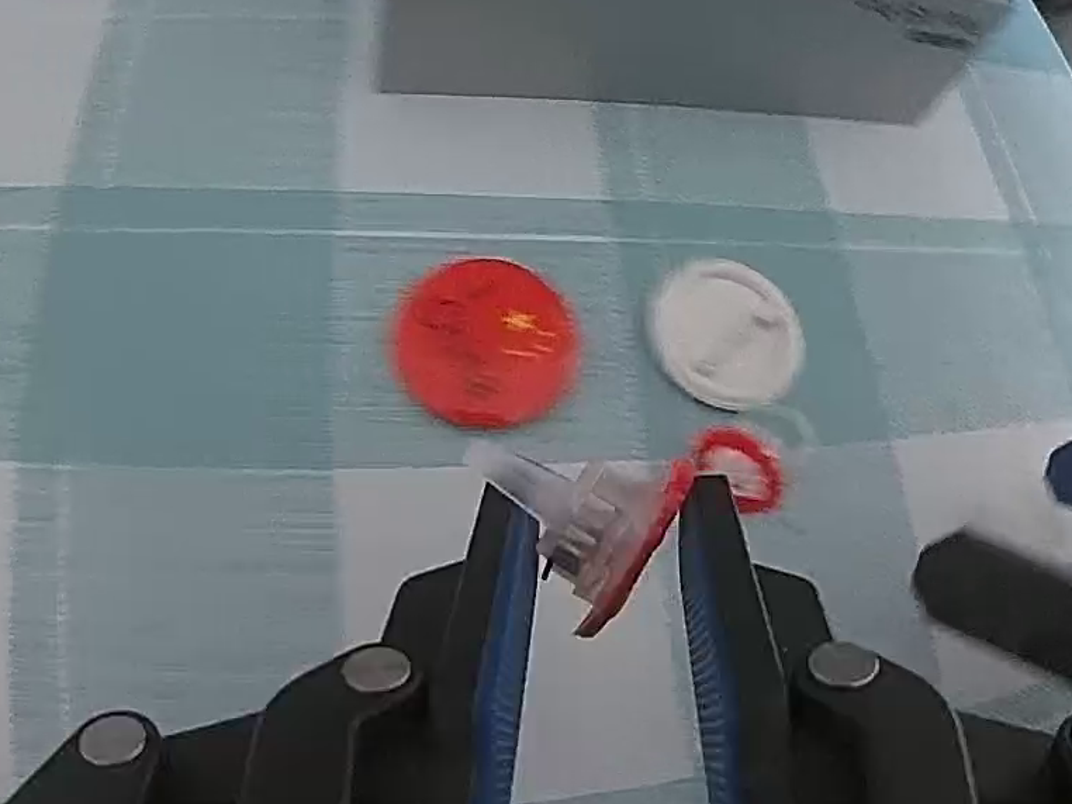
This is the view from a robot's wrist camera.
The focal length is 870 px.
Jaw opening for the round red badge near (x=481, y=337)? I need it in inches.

My estimate is 1.8 inches.

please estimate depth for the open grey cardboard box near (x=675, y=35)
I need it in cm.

Roughly 22.9 centimeters.

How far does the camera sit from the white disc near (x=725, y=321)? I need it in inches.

I'd estimate 8.9 inches.

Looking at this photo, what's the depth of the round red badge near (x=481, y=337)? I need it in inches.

Looks like 7.8 inches.

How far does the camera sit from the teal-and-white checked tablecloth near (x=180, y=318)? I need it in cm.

Close to 18.6 centimeters.

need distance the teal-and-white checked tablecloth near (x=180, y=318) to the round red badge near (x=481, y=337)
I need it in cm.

7.2 centimeters

